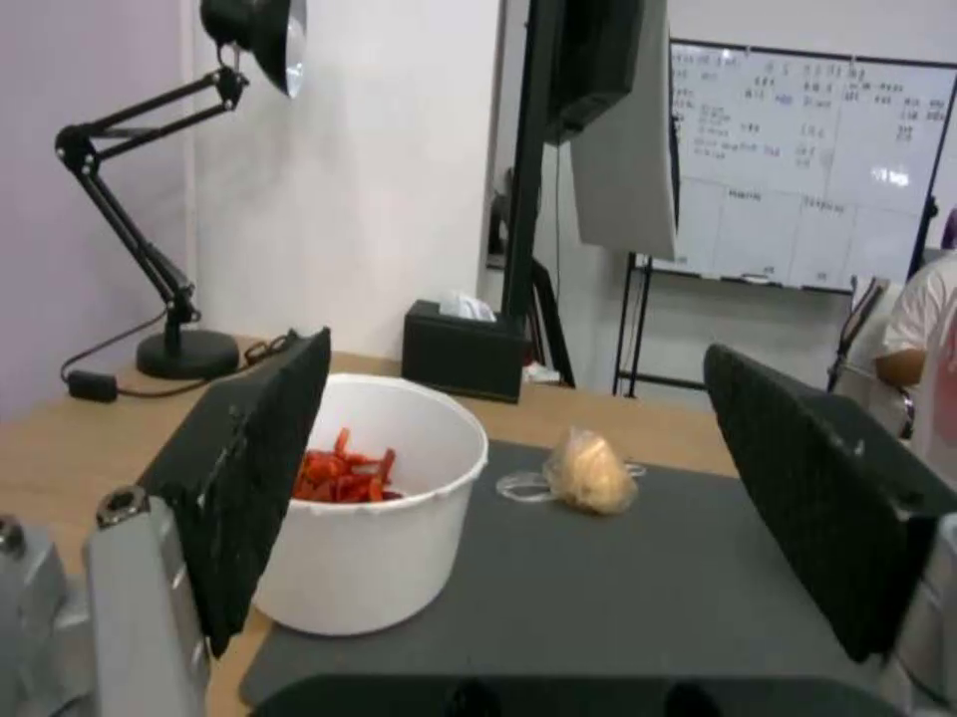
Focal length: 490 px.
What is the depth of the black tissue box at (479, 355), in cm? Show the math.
Real span ≈ 19.4 cm
Edge pixels: (403, 339), (522, 364)
Span in the image = sqrt((522 - 403)^2 + (364 - 339)^2) = 122 px
Depth = focal length * real span / span in the image = 490 * 19.4 / 122 = 77.9 cm
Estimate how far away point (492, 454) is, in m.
0.631
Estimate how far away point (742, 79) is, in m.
2.686
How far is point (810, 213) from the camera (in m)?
2.830
